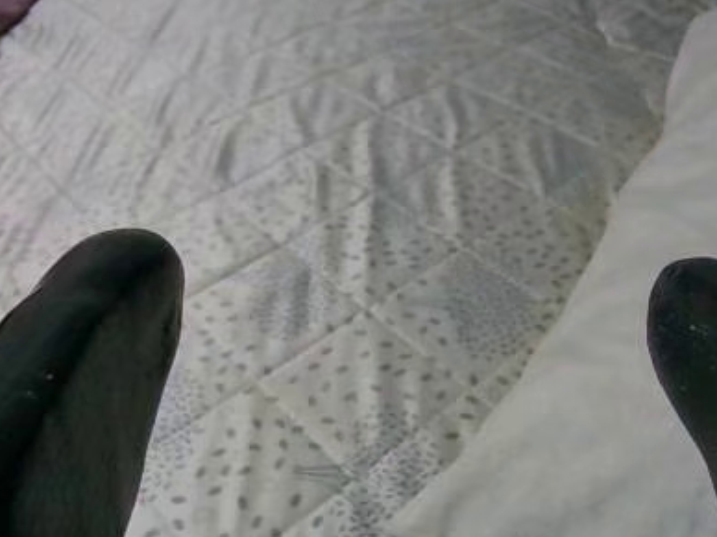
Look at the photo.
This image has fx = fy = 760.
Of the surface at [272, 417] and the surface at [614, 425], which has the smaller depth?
the surface at [614, 425]

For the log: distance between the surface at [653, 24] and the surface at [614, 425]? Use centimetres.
about 63.7 cm

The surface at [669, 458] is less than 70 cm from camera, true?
yes

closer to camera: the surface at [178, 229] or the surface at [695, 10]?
the surface at [178, 229]

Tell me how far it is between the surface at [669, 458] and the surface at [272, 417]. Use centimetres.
about 24.9 cm

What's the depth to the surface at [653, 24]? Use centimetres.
about 82.6 cm

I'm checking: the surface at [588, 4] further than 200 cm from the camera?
no

